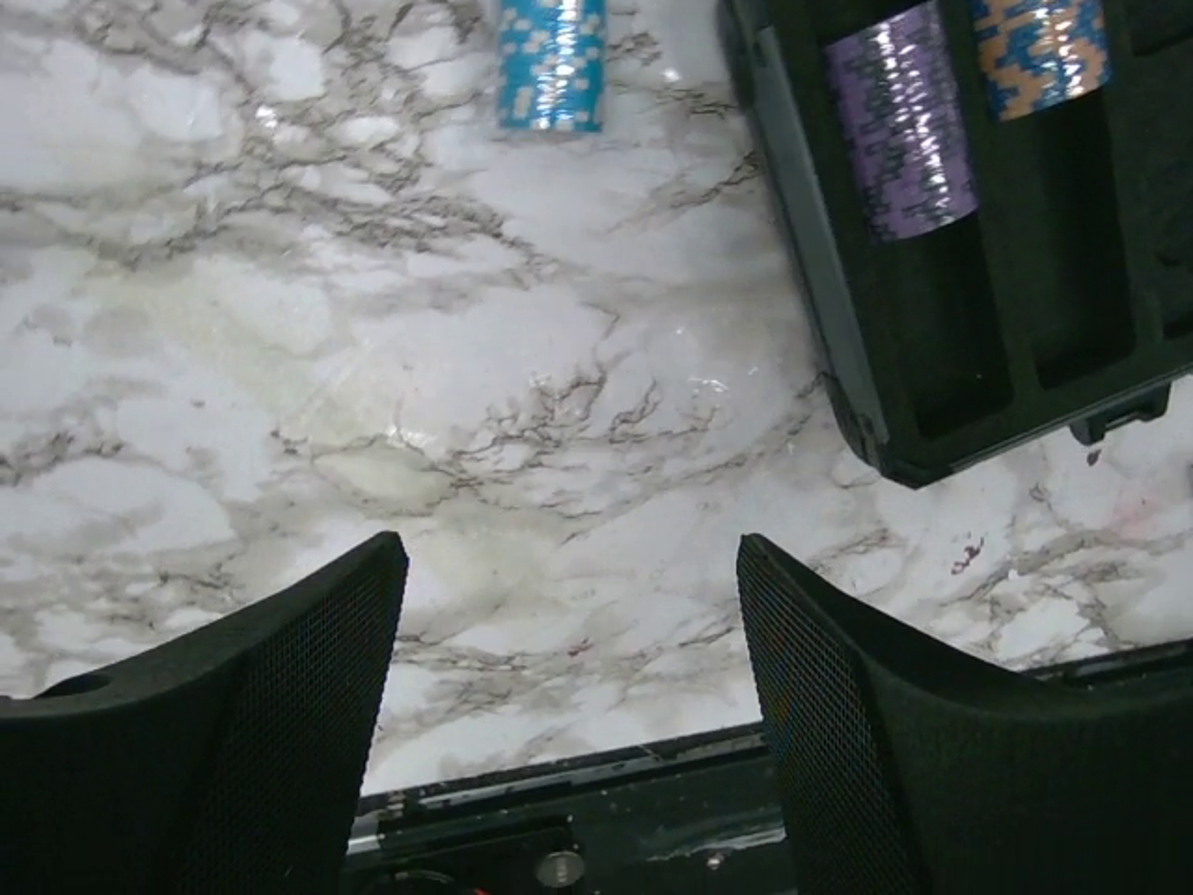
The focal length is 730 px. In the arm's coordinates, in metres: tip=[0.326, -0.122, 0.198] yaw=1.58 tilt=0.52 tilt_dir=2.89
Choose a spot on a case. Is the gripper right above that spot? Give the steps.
Case: pixel (1020, 321)
Spot straight below the gripper: (523, 347)
Error right in the image ≈ 0.188 m
Error up in the image ≈ 0.019 m
Image right, in the arm's axes = (cos(yaw), sin(yaw)) = (cos(1.58), sin(1.58)) = (-0.009, 1.000)
Image up, in the arm's axes = (-sin(yaw), cos(yaw)) = (-1.000, -0.009)
Move = error right × image right + error up × image up = 0.188 × (-0.009, 1.000) + 0.019 × (-1.000, -0.009) = (-0.021, 0.188) m
Target = tip + move = (0.326, -0.122) + (-0.021, 0.188) = (0.305, 0.066) m
Length of the move = √((-0.021)² + 0.188²) = 0.189 m
Lined up (within 0.02 m)? 0.189 ≥ 0.02, so no
